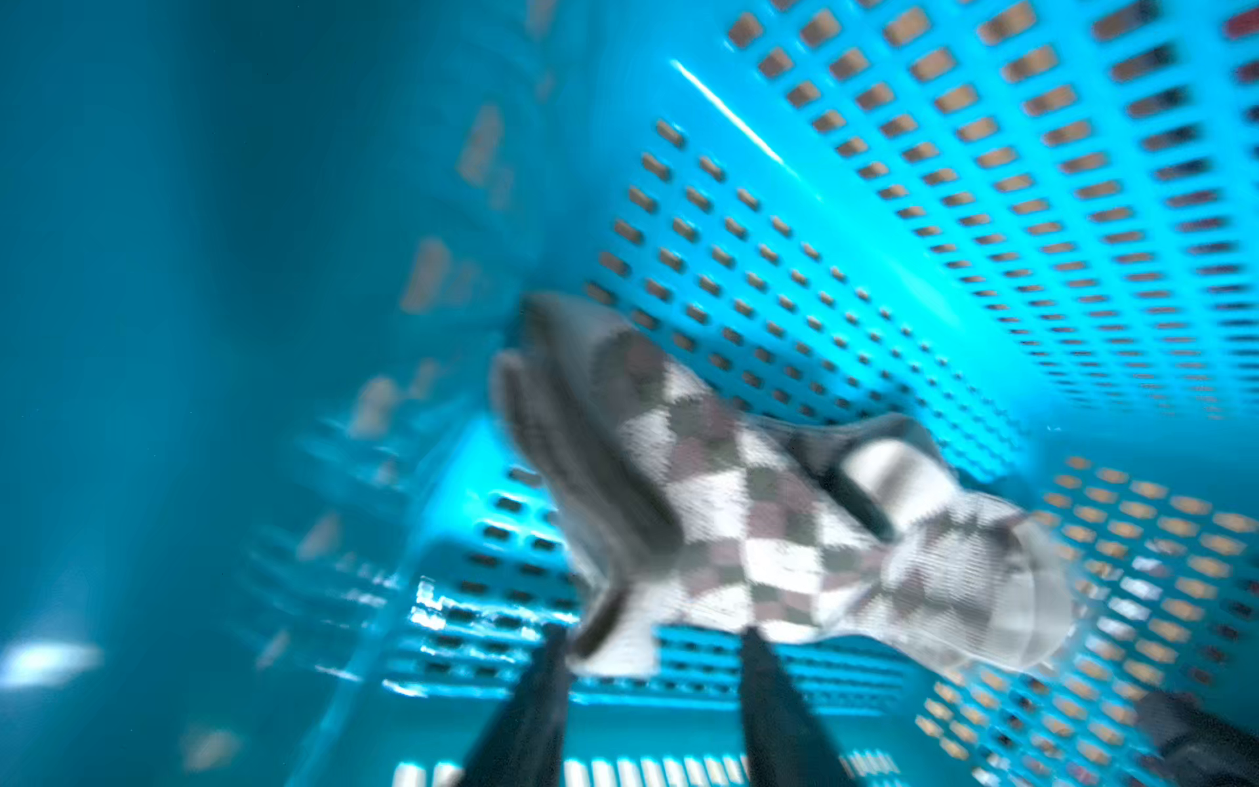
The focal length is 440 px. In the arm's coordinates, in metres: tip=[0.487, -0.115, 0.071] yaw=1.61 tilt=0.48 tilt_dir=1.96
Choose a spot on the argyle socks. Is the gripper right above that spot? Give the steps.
Argyle socks: pixel (748, 517)
Where the gripper would land: (582, 545)
Offset right in the picture ≈ 0.051 m
Offset up in the picture ≈ 0.000 m
Picture right, in the arm's axes = (cos(yaw), sin(yaw)) = (cos(1.61), sin(1.61)) = (-0.039, 0.999)
Picture up, in the arm's axes = (-sin(yaw), cos(yaw)) = (-0.999, -0.039)
Move = offset right × picture right + offset up × picture up = 0.051 × (-0.039, 0.999) + 0.000 × (-0.999, -0.039) = (-0.002, 0.051) m
Target = tip + move = (0.487, -0.115) + (-0.002, 0.051) = (0.485, -0.064) m
Length of the move = √((-0.002)² + 0.051²) = 0.051 m
Lined up (within 0.02 m)? 0.051 ≥ 0.02, so no
